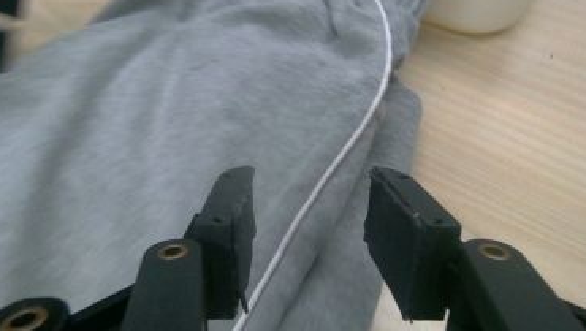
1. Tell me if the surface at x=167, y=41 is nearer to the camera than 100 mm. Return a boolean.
False
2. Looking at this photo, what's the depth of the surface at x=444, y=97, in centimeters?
Estimated at 19.4 cm.
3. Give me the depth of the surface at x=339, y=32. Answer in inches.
Around 8.0 in.
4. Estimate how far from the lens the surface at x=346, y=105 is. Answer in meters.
Somewhere near 0.179 m.
